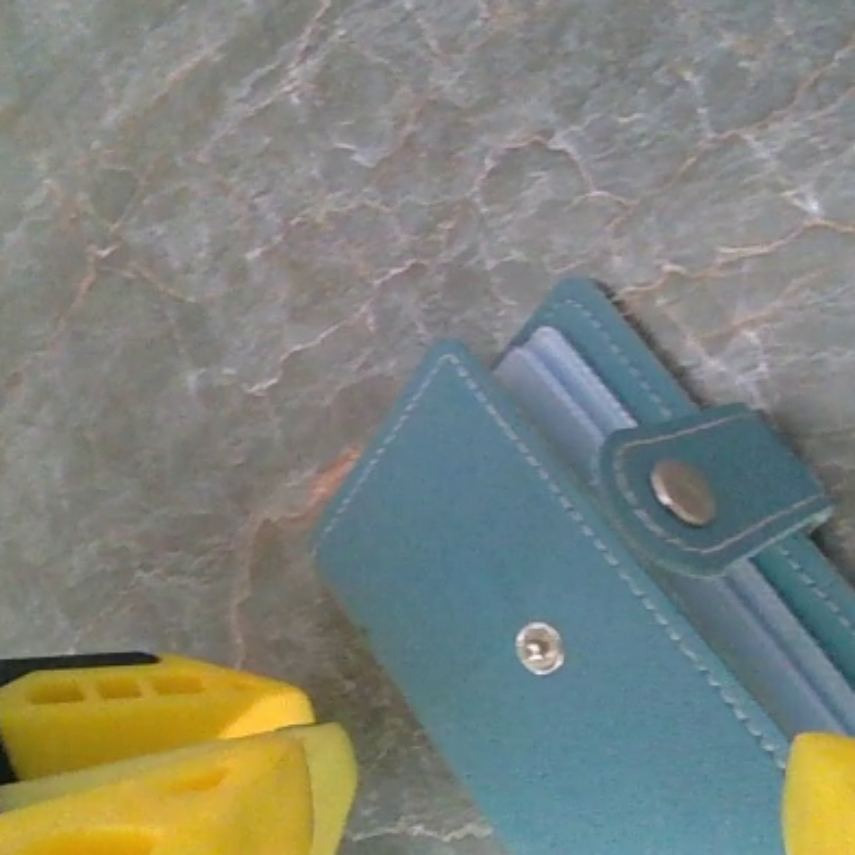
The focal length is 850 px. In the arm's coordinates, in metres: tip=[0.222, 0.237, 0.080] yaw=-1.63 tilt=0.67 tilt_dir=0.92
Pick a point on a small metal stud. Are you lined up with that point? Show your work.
Small metal stud: at (679, 488)
Where the gripper would land if lowered vertically: (706, 657)
Offset right in the picture: about 0.006 m (as if seen from straight overhead; perspective puts the point's pixel left of the landing spot)
Offset up in the picture: about 0.029 m
Picture right, in the arm's axes = (cos(yaw), sin(yaw)) = (cos(-1.63), sin(-1.63)) = (-0.059, -0.998)
Picture up, in the arm's axes = (-sin(yaw), cos(yaw)) = (0.998, -0.059)
Move = offset right * picture right + offset up * picture up = 0.006 * (-0.059, -0.998) + 0.029 * (0.998, -0.059) = (0.029, -0.008) m
Target = tip + move = (0.222, 0.237) + (0.029, -0.008) = (0.251, 0.229) m
Distance to move = sqrt(0.029^2 + (-0.008)^2) = 0.030 m
Lined up (within 0.02 m)? 0.030 >= 0.02, so no
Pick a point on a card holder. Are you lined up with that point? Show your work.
Card holder: at (501, 549)
Where the gripper would land if lowered vertically: (706, 657)
Offset right in the picture: about -0.038 m
Offset up in the picture: about 0.013 m
Picture right, in the arm's axes = (cos(yaw), sin(yaw)) = (cos(-1.63), sin(-1.63)) = (-0.059, -0.998)
Picture up, in the arm's axes = (-sin(yaw), cos(yaw)) = (0.998, -0.059)
Move = offset right * picture right + offset up * picture up = -0.038 * (-0.059, -0.998) + 0.013 * (0.998, -0.059) = (0.015, 0.037) m
Target = tip + move = (0.222, 0.237) + (0.015, 0.037) = (0.237, 0.274) m
Distance to move = sqrt(0.015^2 + 0.037^2) = 0.040 m
Lined up (within 0.02 m)? 0.040 >= 0.02, so no
